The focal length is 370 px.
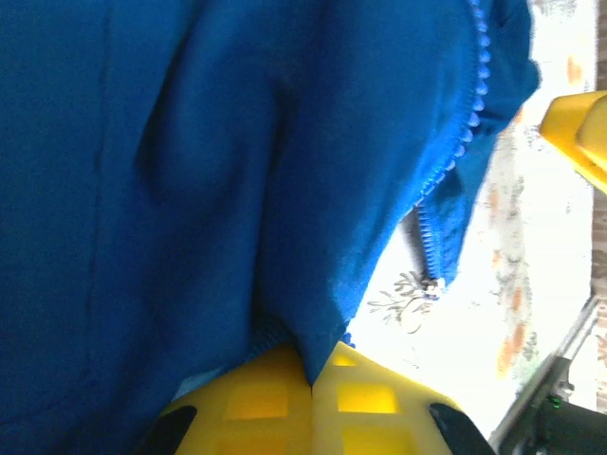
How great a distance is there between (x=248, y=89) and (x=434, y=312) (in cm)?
17.4

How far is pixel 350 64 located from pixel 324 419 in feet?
0.287

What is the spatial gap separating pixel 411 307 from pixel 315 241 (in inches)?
5.00

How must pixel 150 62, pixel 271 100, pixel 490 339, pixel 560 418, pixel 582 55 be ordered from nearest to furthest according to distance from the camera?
pixel 150 62 < pixel 271 100 < pixel 490 339 < pixel 560 418 < pixel 582 55

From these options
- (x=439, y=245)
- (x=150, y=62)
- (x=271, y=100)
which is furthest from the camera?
(x=439, y=245)

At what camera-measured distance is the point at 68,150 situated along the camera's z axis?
0.075m

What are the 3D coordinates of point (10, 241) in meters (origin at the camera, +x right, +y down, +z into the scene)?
(-0.056, 0.002, 0.069)

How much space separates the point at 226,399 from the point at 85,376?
0.034m

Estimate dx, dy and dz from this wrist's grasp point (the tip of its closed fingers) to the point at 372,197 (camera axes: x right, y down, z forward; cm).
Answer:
(1.7, -4.3, 1.1)

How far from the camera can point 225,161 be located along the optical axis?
0.097 metres

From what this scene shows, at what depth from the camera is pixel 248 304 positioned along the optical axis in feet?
0.301

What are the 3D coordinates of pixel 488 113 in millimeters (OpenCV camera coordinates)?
(101, -64, 203)

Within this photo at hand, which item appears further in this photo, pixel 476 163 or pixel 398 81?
pixel 476 163

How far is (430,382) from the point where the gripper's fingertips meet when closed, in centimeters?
15.7

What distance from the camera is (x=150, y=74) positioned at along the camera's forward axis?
8.6cm

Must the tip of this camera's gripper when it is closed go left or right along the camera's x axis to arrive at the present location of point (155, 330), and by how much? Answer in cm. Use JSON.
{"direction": "left", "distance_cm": 3.7}

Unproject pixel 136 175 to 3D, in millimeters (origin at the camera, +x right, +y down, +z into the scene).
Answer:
(-40, -12, 86)

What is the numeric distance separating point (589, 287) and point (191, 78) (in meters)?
0.642

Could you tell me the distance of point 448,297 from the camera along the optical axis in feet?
0.756

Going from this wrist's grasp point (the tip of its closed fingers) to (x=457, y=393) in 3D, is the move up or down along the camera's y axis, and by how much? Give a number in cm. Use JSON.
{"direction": "down", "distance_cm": 7.8}

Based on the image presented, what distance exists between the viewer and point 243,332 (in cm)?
8.9

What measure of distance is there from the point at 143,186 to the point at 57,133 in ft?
0.066

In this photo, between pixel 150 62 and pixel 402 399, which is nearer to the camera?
pixel 402 399

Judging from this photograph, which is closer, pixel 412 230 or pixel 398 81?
pixel 398 81

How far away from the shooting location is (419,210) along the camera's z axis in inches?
6.96

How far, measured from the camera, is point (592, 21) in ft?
1.515

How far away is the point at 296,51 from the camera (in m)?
0.107
